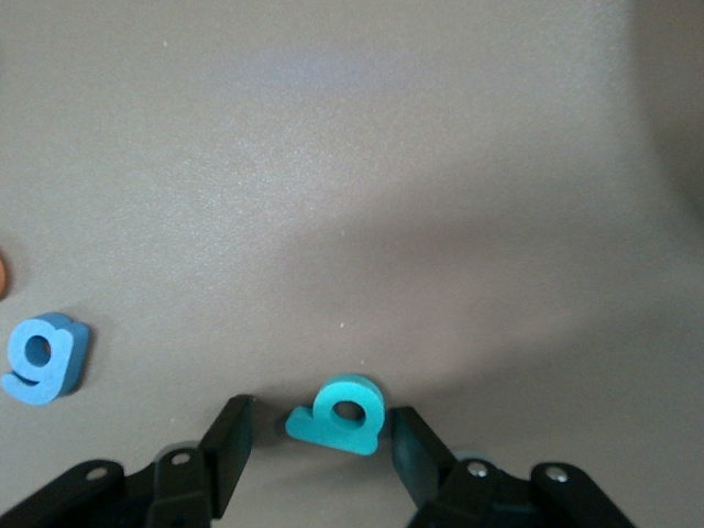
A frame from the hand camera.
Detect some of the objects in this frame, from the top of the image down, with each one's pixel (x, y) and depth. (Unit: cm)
1. blue foam letter: [46, 352], 15.8 cm
2. blue foam letter: [320, 425], 14.3 cm

